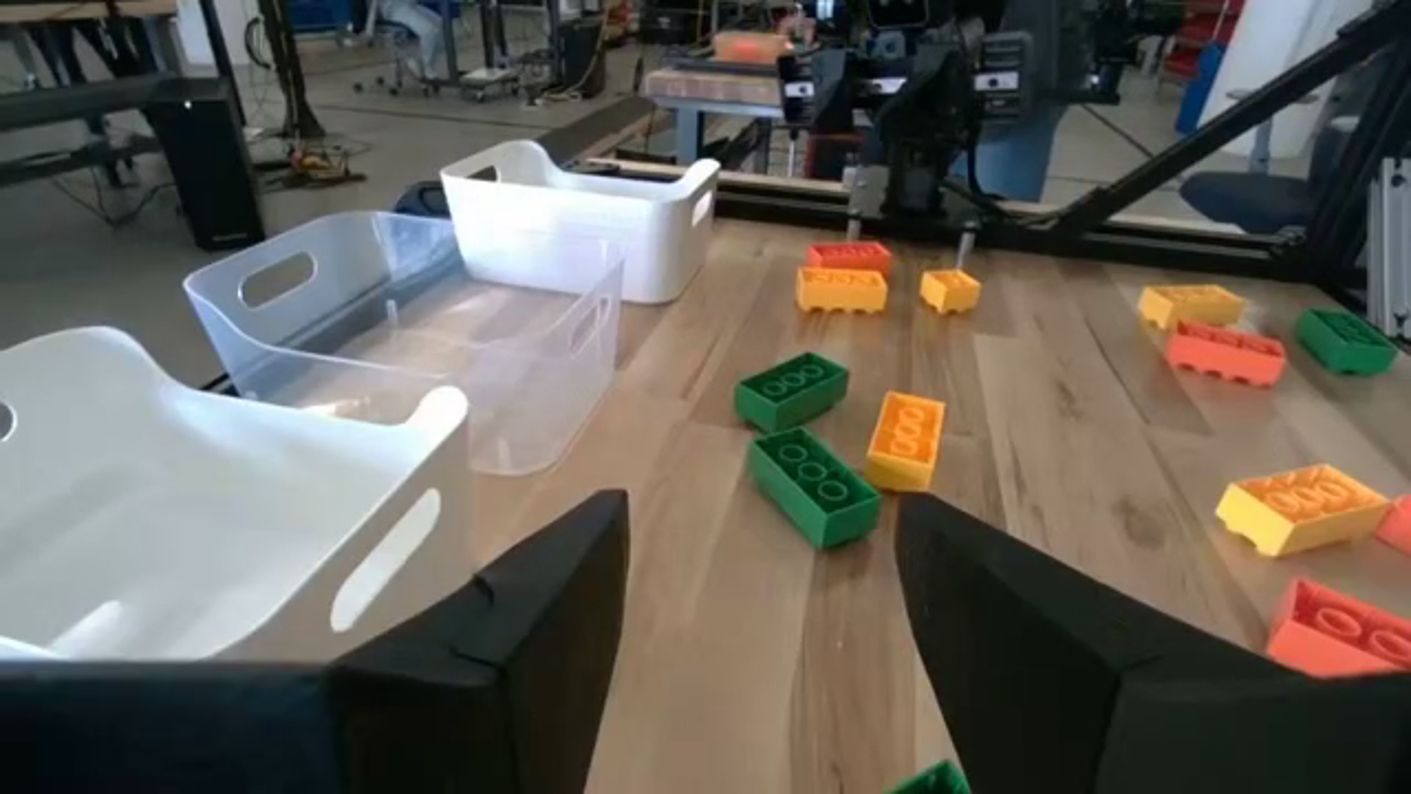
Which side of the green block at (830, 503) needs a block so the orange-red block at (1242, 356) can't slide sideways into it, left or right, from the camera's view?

right

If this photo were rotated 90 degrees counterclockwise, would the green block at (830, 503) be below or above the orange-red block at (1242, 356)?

below

